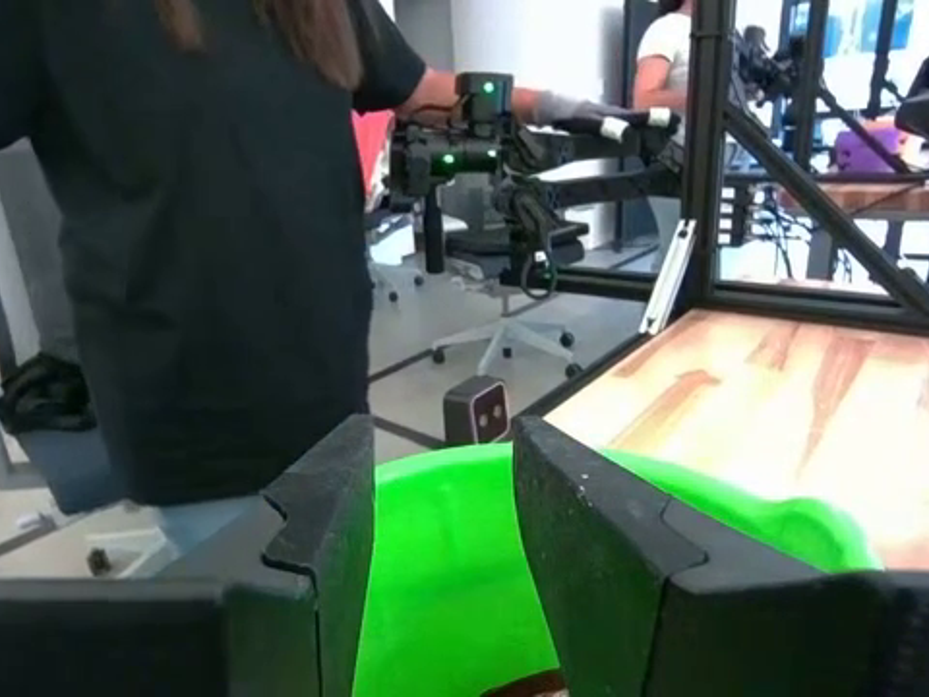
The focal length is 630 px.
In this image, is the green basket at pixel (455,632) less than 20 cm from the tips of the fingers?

Yes.

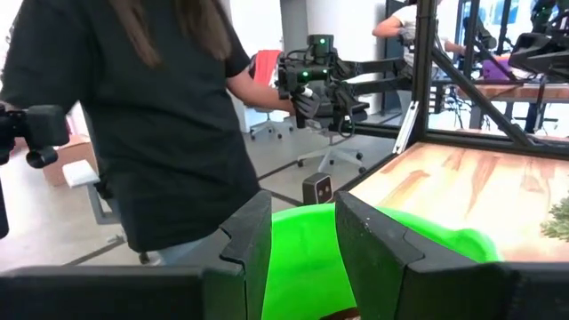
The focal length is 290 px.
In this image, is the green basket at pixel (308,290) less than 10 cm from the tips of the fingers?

No.

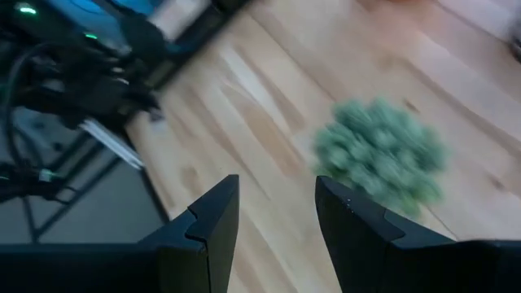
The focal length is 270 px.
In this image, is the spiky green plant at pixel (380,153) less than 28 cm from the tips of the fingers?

Yes.

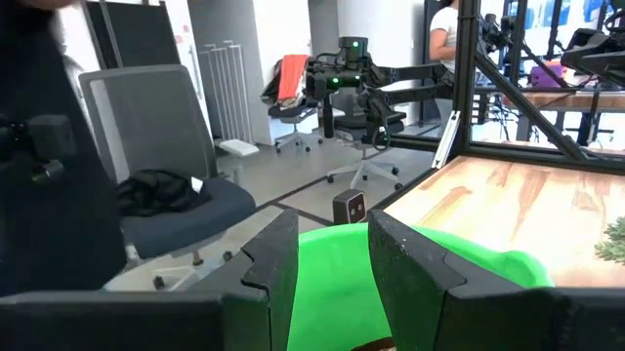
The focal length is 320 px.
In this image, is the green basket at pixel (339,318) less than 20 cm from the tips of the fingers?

Yes.

